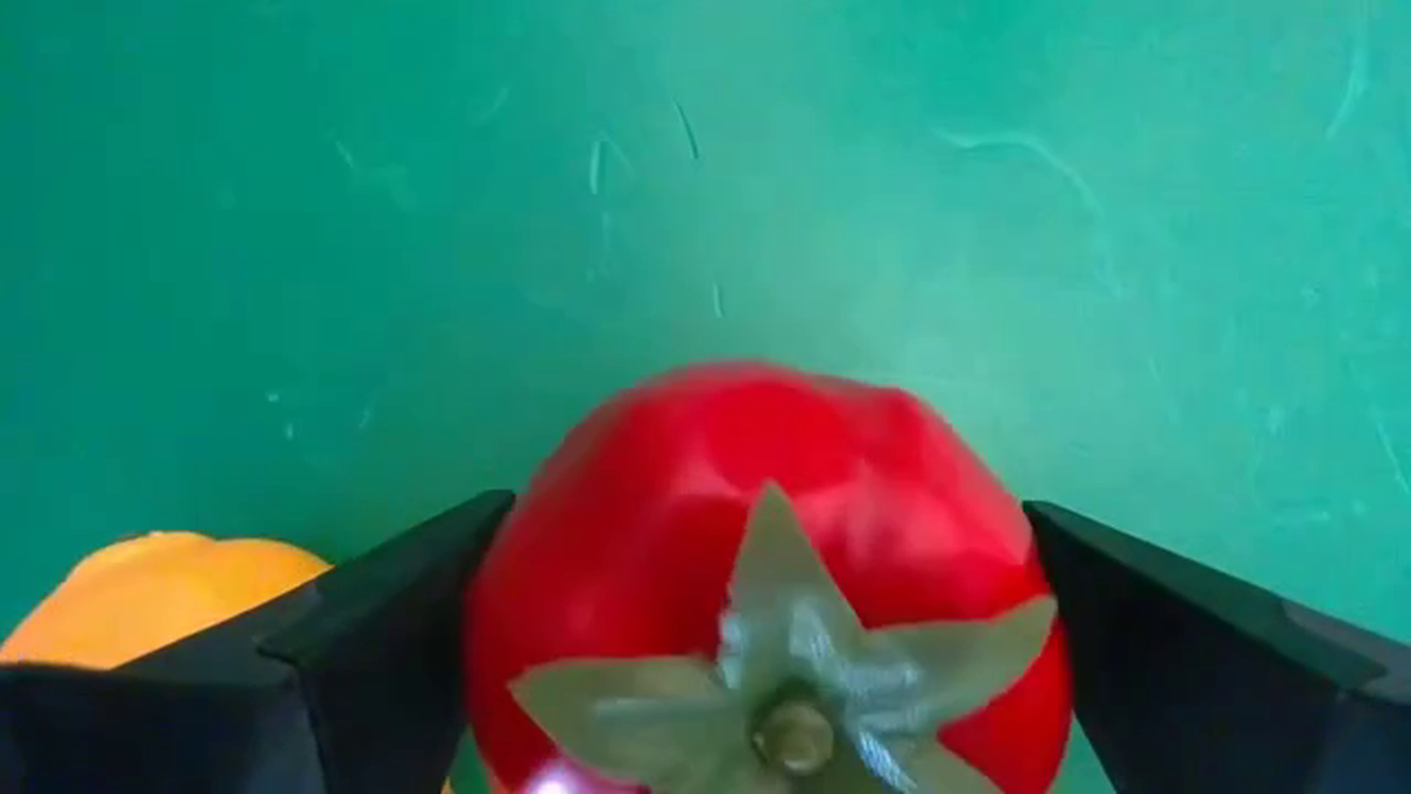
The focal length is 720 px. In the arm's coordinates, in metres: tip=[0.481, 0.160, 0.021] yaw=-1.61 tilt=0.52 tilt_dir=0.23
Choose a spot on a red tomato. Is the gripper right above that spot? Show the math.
Red tomato: at (770, 583)
Spot straight below the gripper: (774, 525)
Gap right in the picture ≈ 0.001 m
Gap up in the picture ≈ -0.005 m
Picture right, in the arm's axes = (cos(yaw), sin(yaw)) = (cos(-1.61), sin(-1.61)) = (-0.039, -0.999)
Picture up, in the arm's axes = (-sin(yaw), cos(yaw)) = (0.999, -0.039)
Move = gap right * picture right + gap up * picture up = 0.001 * (-0.039, -0.999) + (-0.005) * (0.999, -0.039) = (-0.005, -0.001) m
Target = tip + move = (0.481, 0.160) + (-0.005, -0.001) = (0.476, 0.159) m
Distance to move = sqrt((-0.005)^2 + (-0.001)^2) = 0.005 m
Lined up (within 0.02 m)? 0.005 < 0.02, so yes
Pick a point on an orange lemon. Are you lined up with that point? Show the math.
Orange lemon: at (155, 594)
Spot straight below the gripper: (774, 525)
Gap right in the picture ≈ -0.081 m
Gap up in the picture ≈ -0.010 m
Picture right, in the arm's axes = (cos(yaw), sin(yaw)) = (cos(-1.61), sin(-1.61)) = (-0.039, -0.999)
Picture up, in the arm's axes = (-sin(yaw), cos(yaw)) = (0.999, -0.039)
Move = gap right * picture right + gap up * picture up = -0.081 * (-0.039, -0.999) + (-0.010) * (0.999, -0.039) = (-0.007, 0.081) m
Target = tip + move = (0.481, 0.160) + (-0.007, 0.081) = (0.474, 0.241) m
Distance to move = sqrt((-0.007)^2 + 0.081^2) = 0.081 m
Lined up (within 0.02 m)? 0.081 >= 0.02, so no
